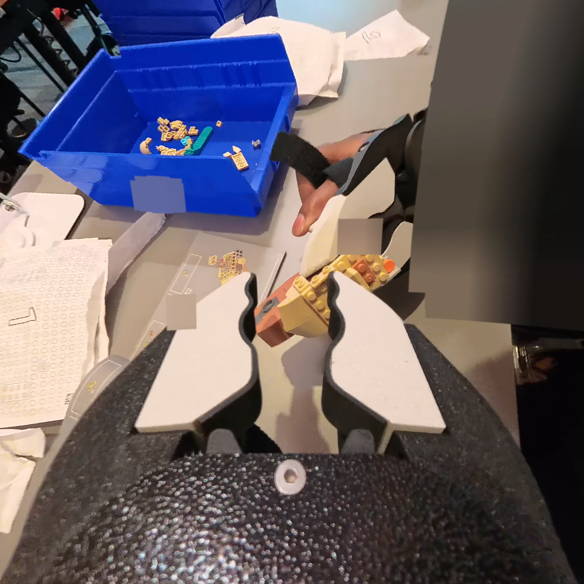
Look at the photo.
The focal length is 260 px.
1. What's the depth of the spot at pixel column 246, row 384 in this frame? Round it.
It's 0.07 m away.
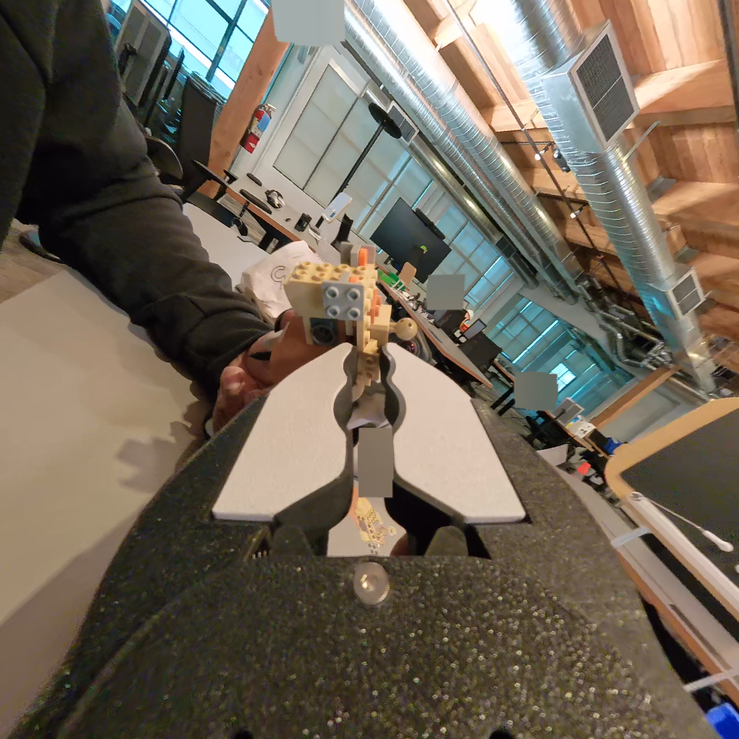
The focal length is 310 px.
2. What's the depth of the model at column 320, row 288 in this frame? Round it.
It's 0.12 m away.
